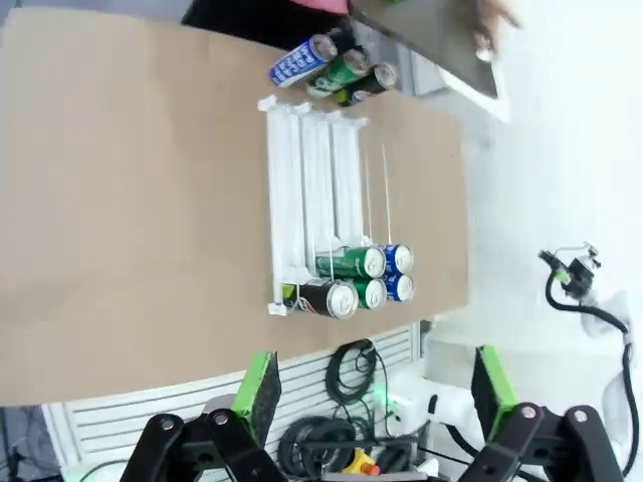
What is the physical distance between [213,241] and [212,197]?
0.230 feet

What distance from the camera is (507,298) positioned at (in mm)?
1859

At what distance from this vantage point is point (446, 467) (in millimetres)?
1867

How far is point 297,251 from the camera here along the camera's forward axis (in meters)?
0.65

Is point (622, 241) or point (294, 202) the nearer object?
point (294, 202)

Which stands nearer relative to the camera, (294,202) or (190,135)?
(190,135)

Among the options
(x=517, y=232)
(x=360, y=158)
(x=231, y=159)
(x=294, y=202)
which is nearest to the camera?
(x=231, y=159)

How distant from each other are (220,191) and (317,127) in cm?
24.5

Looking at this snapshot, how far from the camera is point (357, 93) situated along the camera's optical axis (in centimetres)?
67.9

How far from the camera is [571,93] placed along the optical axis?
56.99 inches

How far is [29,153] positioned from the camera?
1.231ft

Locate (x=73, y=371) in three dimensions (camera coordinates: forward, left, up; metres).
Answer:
(0.404, 0.344, -0.176)

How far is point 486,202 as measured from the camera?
1974 mm

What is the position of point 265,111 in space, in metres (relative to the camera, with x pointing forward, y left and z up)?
(0.621, 0.098, 0.239)

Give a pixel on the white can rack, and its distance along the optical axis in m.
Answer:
(306, 191), 0.666 m

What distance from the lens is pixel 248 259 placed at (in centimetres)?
59.6

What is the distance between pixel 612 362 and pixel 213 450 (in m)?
1.98
